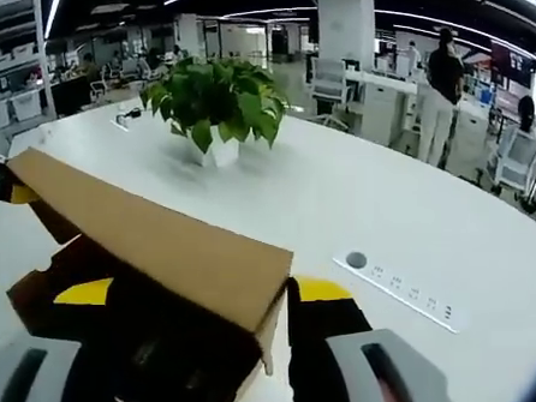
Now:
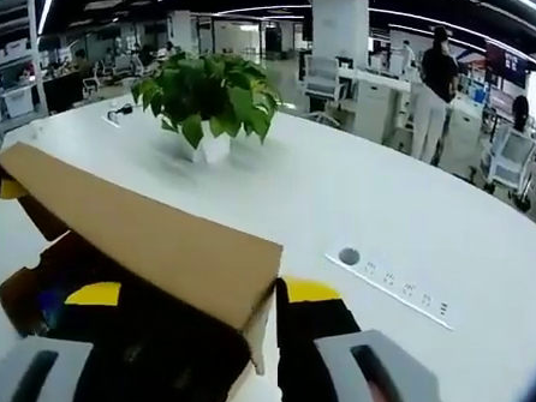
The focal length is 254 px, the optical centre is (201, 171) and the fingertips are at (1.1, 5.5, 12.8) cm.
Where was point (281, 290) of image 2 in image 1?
[293, 290]
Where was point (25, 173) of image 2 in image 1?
[36, 178]
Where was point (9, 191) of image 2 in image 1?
[20, 196]
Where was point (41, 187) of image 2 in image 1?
[52, 193]
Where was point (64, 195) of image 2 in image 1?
[75, 200]
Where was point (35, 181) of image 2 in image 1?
[46, 187]
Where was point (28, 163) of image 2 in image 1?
[39, 169]
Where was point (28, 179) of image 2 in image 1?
[39, 184]
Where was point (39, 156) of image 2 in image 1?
[49, 162]
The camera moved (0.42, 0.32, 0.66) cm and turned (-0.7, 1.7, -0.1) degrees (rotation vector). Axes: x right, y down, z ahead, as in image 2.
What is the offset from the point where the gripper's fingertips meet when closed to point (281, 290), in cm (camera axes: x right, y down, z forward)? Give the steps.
Same point in image 1: (293, 290)
Lens distortion: too large to triangulate
Depth ~ 9.6 cm
Right of the camera ~ 3.4 cm
Down from the camera ~ 5.1 cm
From the fingertips = (right, down, depth) - fingertips = (3.4, 5.1, 9.6) - (1.1, 5.5, 12.8) = (2.3, -0.4, -3.2) cm
Between the fingers? maybe
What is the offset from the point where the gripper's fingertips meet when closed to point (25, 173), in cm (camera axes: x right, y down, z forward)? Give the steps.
Same point in image 1: (36, 178)
Lens distortion: too large to triangulate
Depth ~ 18.0 cm
Right of the camera ~ -15.1 cm
Down from the camera ~ 0.2 cm
From the fingertips = (right, down, depth) - fingertips = (-15.1, 0.2, 18.0) - (1.1, 5.5, 12.8) = (-16.2, -5.3, 5.2) cm
Between the fingers? no
